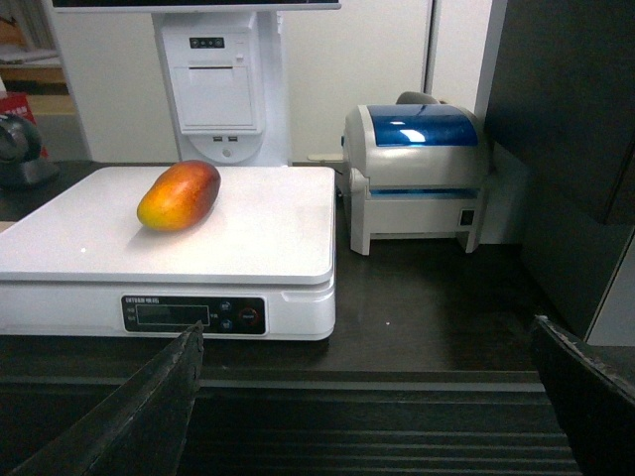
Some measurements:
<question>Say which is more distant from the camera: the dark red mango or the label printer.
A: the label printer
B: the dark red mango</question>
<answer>A</answer>
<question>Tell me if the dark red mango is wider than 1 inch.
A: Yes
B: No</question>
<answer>A</answer>
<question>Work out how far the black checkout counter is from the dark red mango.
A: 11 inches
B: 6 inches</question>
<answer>A</answer>
